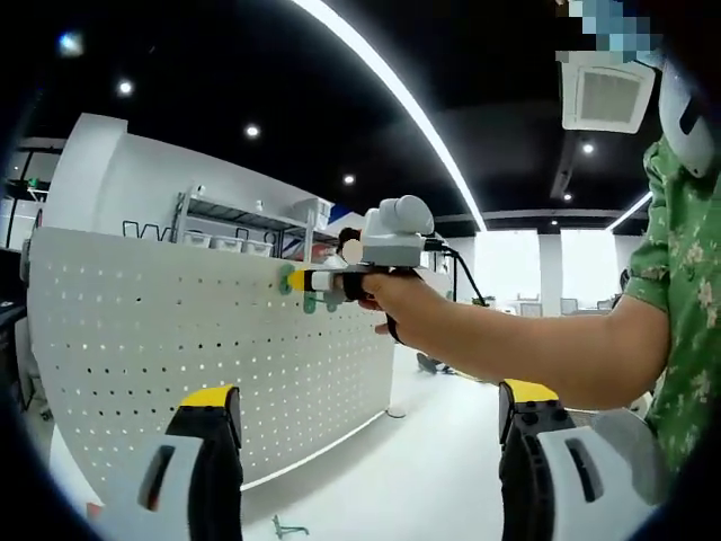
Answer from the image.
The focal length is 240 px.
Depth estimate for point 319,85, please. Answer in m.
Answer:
The distance from the camera to point 319,85 is 1.71 m.
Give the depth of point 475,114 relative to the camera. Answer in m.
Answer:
In camera coordinates, point 475,114 has a depth of 1.99 m.
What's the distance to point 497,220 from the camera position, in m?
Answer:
From where the picture was taken, point 497,220 is about 5.05 m away.
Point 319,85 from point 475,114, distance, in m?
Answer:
Point 319,85 and point 475,114 sit about 1.69 m from each other.
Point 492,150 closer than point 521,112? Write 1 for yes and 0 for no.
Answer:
0
